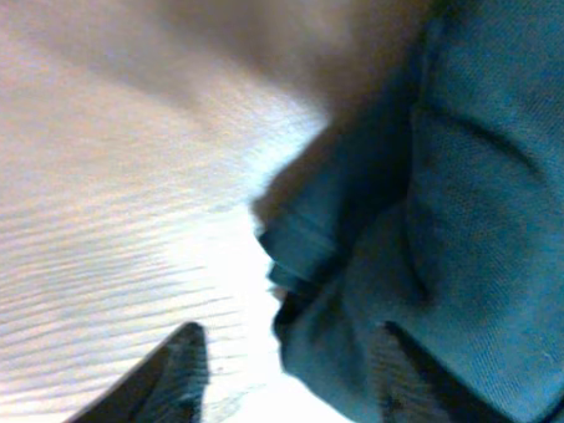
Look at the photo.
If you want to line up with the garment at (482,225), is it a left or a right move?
To reach the garment at (482,225), the hand has to go right.
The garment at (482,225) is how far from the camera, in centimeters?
From the viewpoint of this photo, the garment at (482,225) is 12.1 cm away.
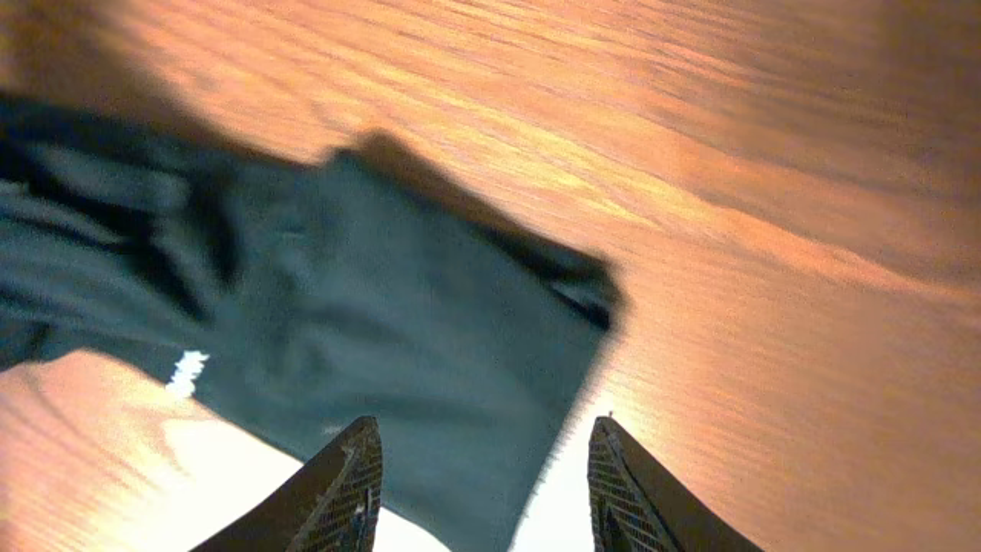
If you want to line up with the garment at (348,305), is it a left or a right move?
To reach the garment, the hand has to go left.
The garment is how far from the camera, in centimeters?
From the viewpoint of this photo, the garment is 28.4 cm away.
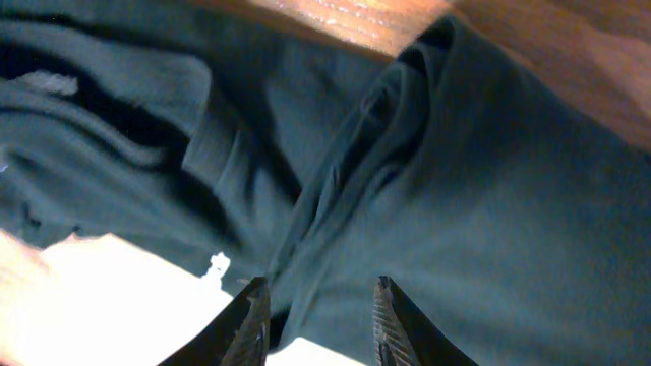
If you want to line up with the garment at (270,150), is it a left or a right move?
To reach the garment at (270,150), the hand has to go left.
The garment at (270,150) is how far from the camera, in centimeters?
From the viewpoint of this photo, the garment at (270,150) is 17.3 cm away.
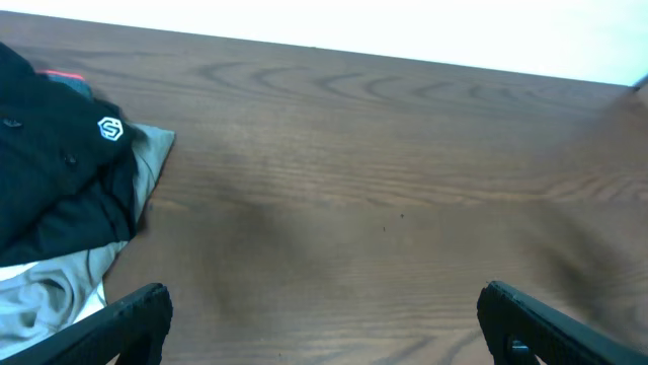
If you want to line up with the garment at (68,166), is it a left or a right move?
To reach the garment at (68,166), the hand has to go left.
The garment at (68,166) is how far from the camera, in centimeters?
From the viewpoint of this photo, the garment at (68,166) is 27.6 cm away.
